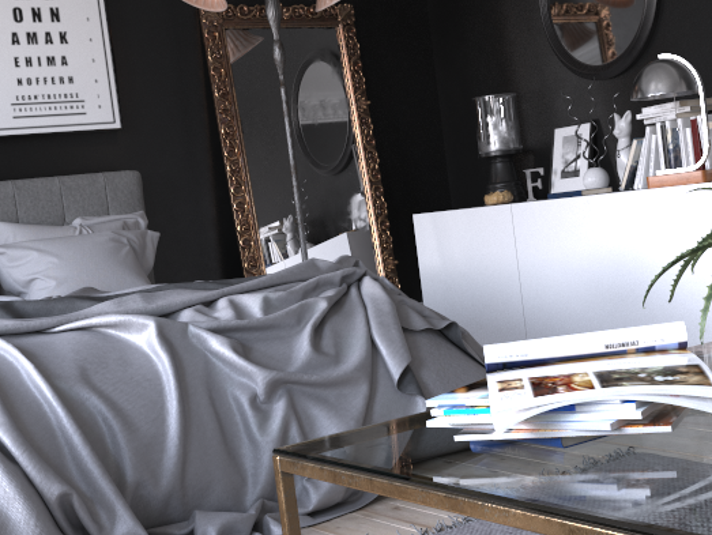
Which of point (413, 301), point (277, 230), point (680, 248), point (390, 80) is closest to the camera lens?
point (413, 301)

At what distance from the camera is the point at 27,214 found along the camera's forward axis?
6.23 m

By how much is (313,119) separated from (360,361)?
3.34 m

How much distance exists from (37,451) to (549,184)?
3.90 metres

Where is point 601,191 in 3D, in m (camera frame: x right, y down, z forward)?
(1.18, -0.37, 5.74)

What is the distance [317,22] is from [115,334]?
3680 mm

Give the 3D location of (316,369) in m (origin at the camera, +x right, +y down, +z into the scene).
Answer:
(-0.13, 0.34, 4.02)

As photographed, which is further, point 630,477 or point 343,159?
point 343,159

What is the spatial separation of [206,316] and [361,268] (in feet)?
2.04

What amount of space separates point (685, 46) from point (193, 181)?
2792mm

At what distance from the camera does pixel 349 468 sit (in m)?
1.81

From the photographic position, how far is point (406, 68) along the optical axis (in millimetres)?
7594

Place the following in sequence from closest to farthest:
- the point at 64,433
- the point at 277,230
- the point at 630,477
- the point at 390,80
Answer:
the point at 630,477, the point at 64,433, the point at 277,230, the point at 390,80

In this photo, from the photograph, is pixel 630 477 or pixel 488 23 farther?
pixel 488 23

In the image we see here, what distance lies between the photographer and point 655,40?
6.02 meters

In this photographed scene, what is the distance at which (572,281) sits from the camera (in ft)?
19.1

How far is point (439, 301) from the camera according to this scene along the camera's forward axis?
6.84 meters

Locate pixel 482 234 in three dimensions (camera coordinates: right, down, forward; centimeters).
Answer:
(67, -17, 640)

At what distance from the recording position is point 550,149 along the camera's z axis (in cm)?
683

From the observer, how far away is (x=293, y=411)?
3902mm

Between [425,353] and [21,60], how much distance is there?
3.17 metres

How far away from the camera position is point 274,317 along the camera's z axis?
4.08 metres

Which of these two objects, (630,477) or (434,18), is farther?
(434,18)
